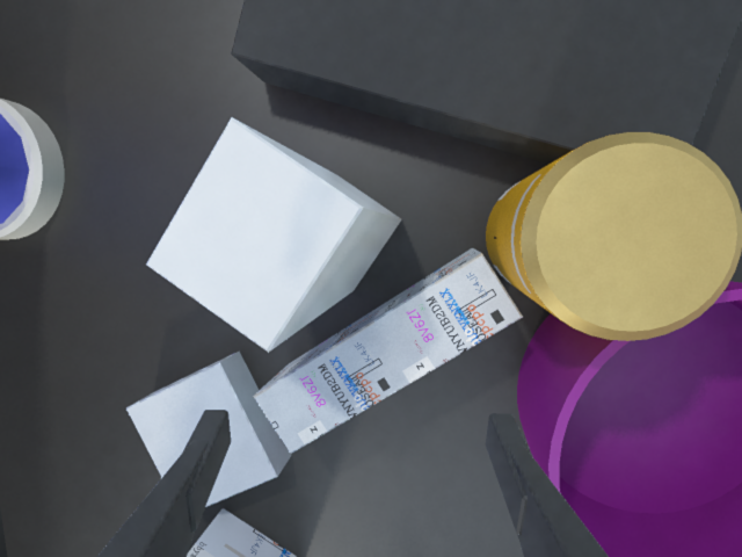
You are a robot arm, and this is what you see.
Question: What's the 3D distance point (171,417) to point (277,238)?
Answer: 0.193 m

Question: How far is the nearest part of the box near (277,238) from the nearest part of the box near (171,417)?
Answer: 0.074 m

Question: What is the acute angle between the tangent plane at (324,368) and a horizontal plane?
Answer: 0 degrees

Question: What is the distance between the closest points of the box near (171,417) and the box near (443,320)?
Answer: 0.026 m

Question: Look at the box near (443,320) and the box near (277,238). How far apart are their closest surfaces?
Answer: 0.016 m

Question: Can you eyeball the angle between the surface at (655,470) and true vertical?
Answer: 90 degrees

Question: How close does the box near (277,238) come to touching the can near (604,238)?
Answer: 0.048 m

